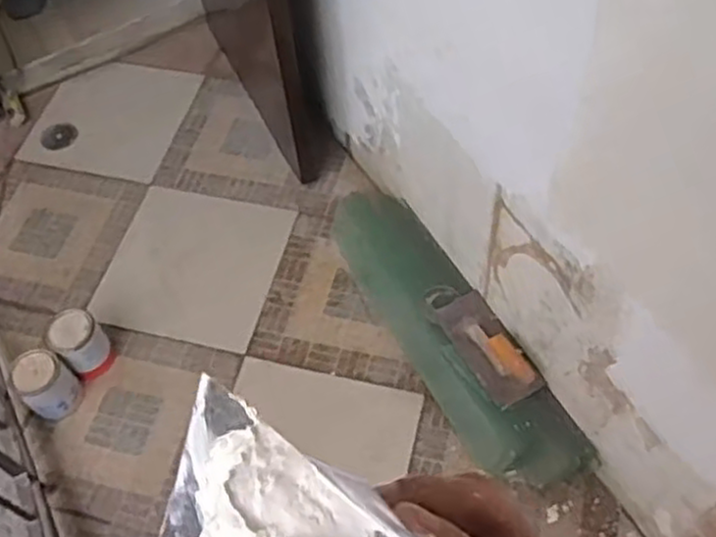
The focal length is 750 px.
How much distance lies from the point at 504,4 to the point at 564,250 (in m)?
0.378

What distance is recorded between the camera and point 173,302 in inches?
67.41

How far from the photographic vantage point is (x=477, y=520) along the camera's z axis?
0.267m

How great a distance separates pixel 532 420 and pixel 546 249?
0.386 m

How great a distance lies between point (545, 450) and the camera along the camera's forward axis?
1416 millimetres

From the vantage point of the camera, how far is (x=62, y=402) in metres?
1.537

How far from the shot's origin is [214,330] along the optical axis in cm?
167.2

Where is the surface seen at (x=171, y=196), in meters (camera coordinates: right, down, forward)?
(-0.460, -0.178, 1.855)

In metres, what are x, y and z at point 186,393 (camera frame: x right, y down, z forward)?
(-0.360, 0.263, 1.587)

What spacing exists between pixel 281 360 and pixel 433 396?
1.109ft

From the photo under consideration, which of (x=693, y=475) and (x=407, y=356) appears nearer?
(x=693, y=475)

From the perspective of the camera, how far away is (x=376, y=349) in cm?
162.5

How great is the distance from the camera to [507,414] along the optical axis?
4.686 ft

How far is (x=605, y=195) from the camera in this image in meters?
1.002

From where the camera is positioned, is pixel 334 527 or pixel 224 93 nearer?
pixel 334 527

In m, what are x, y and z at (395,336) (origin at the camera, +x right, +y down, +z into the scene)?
(0.081, 0.146, 1.609)

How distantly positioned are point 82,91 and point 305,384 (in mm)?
1067

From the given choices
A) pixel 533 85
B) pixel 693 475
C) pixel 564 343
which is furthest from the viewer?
pixel 564 343

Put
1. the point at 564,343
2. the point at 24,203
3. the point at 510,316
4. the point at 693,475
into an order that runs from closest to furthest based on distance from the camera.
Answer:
the point at 693,475 → the point at 564,343 → the point at 510,316 → the point at 24,203

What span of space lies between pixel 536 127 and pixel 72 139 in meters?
1.371

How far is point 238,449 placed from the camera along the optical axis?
298 millimetres

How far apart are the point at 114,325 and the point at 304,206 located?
1.704 ft

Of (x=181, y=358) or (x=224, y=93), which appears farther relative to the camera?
(x=224, y=93)
